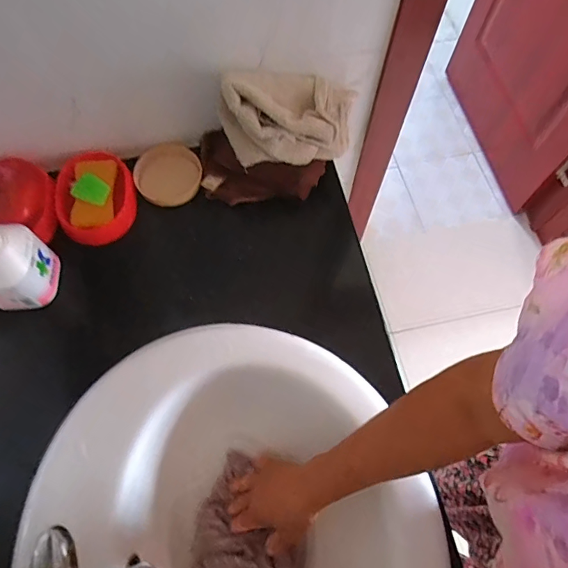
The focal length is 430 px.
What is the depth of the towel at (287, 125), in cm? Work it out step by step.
Edges: (218, 115), (350, 115)
Real size ≈ 17.5 cm
Size in the image = 350 − 218 = 132 px
Depth = focal length × real size / size in the image = 430 × 17.5 / 132 = 57.0 cm
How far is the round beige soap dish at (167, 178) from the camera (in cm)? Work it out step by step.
Edges: (132, 174), (202, 174)
Real size ≈ 10.2 cm
Size in the image = 202 − 132 = 70 px
Depth = focal length × real size / size in the image = 430 × 10.2 / 70 = 62.7 cm
